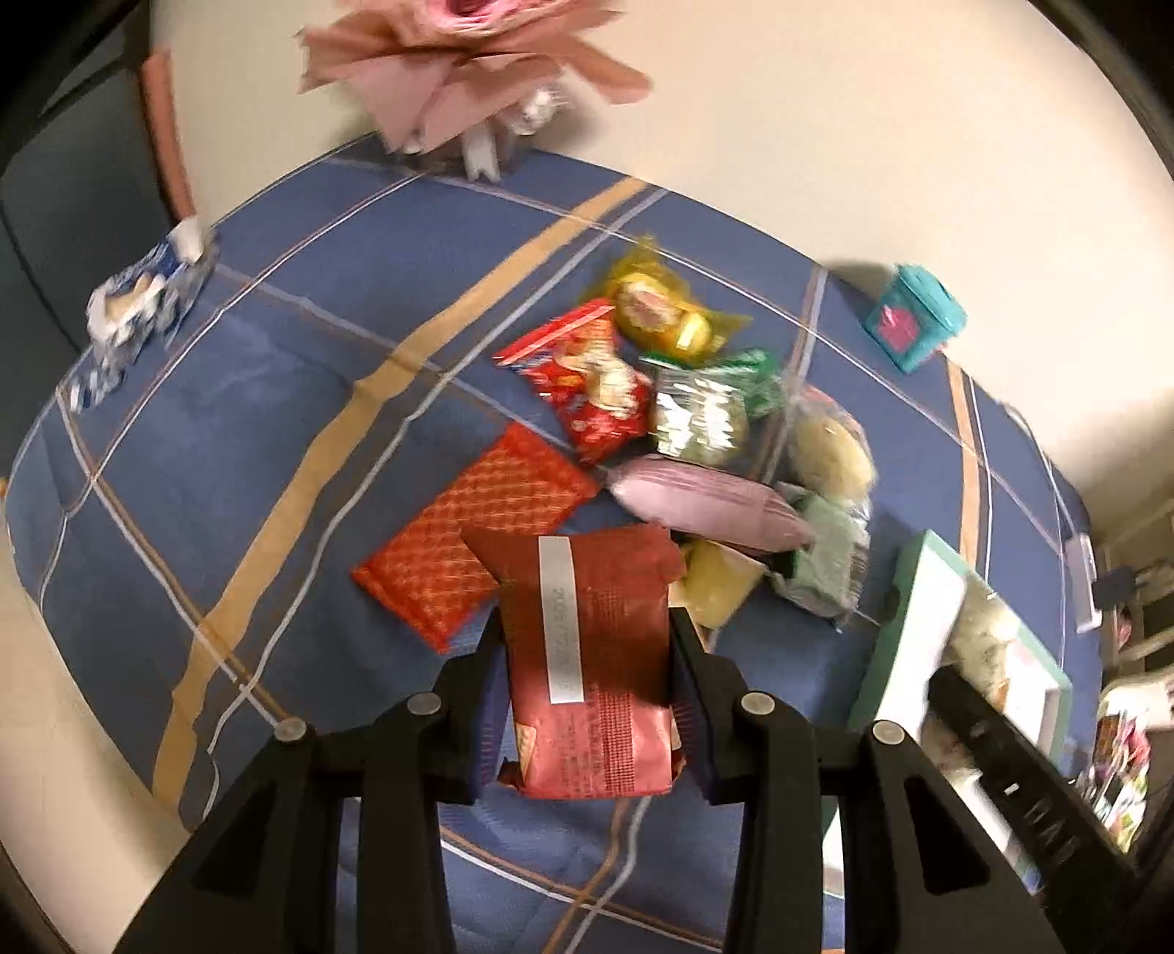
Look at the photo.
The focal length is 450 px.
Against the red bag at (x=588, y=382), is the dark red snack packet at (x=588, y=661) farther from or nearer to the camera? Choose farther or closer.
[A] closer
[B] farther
[A]
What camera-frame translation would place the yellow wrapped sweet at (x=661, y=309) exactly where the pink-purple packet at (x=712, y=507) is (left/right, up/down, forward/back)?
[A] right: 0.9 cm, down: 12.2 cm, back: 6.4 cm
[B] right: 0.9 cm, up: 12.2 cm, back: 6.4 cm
[A]
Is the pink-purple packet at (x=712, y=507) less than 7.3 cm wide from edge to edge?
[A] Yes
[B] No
[A]
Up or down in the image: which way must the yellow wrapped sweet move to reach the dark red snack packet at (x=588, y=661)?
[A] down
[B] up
[A]
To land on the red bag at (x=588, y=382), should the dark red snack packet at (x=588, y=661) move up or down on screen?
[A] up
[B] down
[A]
